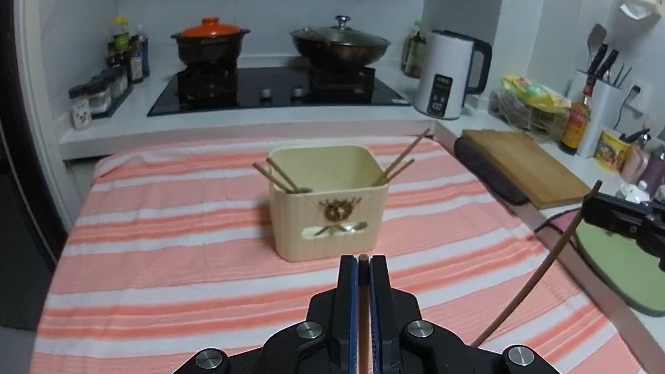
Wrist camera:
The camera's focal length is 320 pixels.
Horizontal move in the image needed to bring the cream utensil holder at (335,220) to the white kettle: right.
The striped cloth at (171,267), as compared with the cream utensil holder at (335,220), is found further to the left in the image.
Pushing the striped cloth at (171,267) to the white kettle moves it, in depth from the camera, farther
